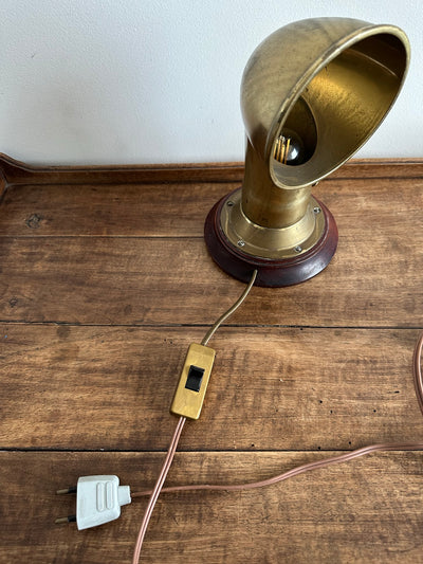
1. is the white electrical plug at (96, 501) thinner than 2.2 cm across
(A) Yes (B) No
B
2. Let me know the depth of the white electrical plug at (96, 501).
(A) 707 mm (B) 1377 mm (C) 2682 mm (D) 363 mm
D
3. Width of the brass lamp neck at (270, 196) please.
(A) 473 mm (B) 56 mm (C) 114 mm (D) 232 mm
B
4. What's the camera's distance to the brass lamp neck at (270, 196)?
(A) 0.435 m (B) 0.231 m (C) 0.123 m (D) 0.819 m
A
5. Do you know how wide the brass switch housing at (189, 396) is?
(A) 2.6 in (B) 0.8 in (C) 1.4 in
B
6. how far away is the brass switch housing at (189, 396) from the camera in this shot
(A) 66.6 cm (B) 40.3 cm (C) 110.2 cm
B
